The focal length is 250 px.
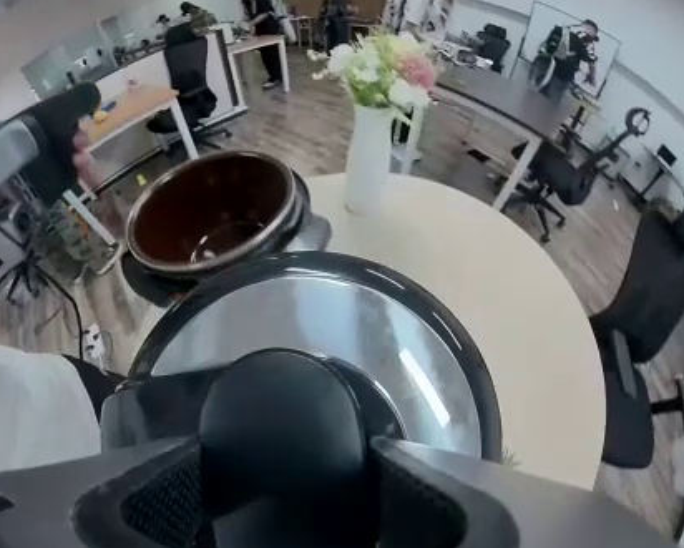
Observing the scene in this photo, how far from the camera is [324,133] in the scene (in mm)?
2402

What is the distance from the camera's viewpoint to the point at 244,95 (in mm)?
3161

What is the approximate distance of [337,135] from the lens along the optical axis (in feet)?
7.847

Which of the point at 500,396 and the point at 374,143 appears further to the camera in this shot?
the point at 374,143

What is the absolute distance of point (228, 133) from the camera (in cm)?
235.0

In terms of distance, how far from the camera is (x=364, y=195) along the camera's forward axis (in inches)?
21.51

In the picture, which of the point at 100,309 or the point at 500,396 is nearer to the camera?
the point at 500,396

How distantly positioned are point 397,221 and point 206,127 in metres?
2.893

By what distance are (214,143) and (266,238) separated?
2551 mm

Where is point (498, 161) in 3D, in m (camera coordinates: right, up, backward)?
(1.579, 1.141, -2.346)

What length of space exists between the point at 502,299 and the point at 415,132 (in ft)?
5.253

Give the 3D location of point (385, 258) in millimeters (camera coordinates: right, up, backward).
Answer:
(89, 33, -519)

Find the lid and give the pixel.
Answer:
(427,334)

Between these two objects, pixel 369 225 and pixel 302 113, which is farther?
pixel 302 113

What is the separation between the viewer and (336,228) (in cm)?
55.5

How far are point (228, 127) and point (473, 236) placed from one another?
2963 mm

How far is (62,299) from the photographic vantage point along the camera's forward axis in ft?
3.769

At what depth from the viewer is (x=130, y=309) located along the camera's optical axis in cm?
117.3
